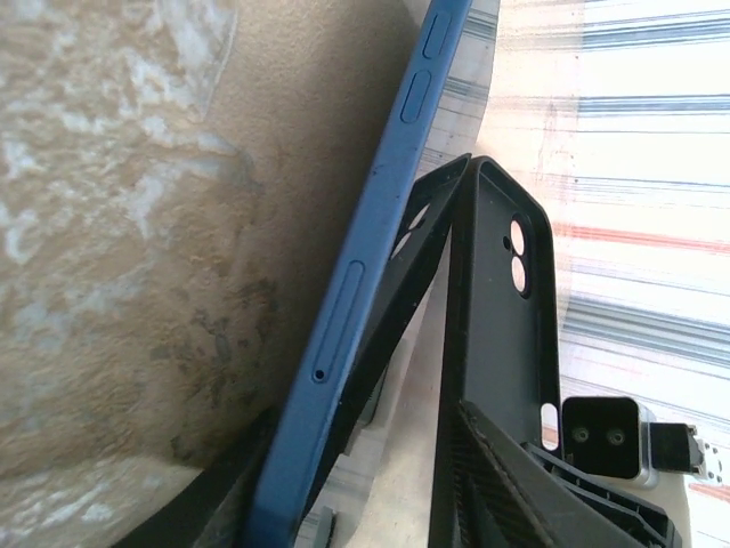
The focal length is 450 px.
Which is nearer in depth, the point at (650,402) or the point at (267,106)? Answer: point at (267,106)
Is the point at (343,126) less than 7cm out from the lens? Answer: no
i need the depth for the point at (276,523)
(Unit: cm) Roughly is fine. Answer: 7
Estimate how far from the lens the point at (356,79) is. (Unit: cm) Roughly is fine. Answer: 10
